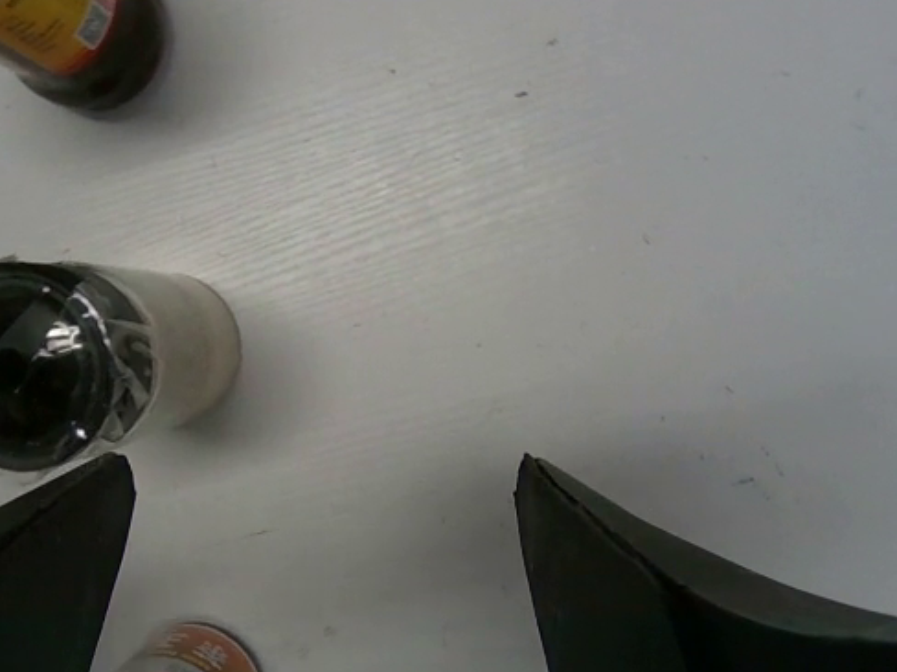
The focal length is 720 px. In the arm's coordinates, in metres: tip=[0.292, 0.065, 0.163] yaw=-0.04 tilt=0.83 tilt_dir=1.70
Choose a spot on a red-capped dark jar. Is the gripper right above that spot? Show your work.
Red-capped dark jar: at (65, 11)
Where the gripper would land: (404, 410)
Gap right in the image ≈ -0.104 m
Gap up in the image ≈ 0.134 m
Image right, in the arm's axes = (cos(yaw), sin(yaw)) = (cos(-0.04), sin(-0.04)) = (0.999, -0.040)
Image up, in the arm's axes = (-sin(yaw), cos(yaw)) = (0.040, 0.999)
Move = gap right × image right + gap up × image up = -0.104 × (0.999, -0.040) + 0.134 × (0.040, 0.999) = (-0.099, 0.138) m
Goal = tip + move = (0.292, 0.065) + (-0.099, 0.138) = (0.193, 0.203) m
Length of the move = √((-0.099)² + 0.138²) = 0.170 m
Lined up (within 0.02 m)? 0.170 ≥ 0.02, so no
